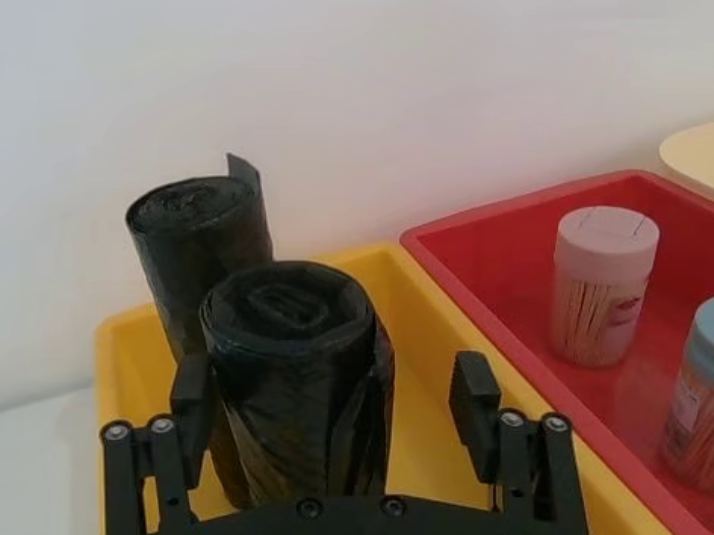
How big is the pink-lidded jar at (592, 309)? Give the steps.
Physical size ~ 9.6 cm
Opposite edges: (582, 365), (613, 208)
Size in pixels = sqrt((613 - 582)**2 + (365 - 208)**2) = 160 px
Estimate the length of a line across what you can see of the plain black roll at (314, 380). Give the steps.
Physical size ~ 4.9 cm
Opposite edges: (225, 403), (393, 361)
Size in pixels = sqrt((393 - 225)**2 + (403 - 361)**2) = 173 px
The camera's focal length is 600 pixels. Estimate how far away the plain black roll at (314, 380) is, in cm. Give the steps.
Distance = focal length * physical size / size in pixels = 600 * 4.9 / 173 = 17.0 cm
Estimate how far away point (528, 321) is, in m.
0.41
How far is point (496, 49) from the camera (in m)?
0.38
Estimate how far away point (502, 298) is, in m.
0.42
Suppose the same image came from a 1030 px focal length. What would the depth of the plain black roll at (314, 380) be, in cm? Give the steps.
Distance = focal length * physical size / size in pixels = 1030 * 4.9 / 173 = 29.2 cm
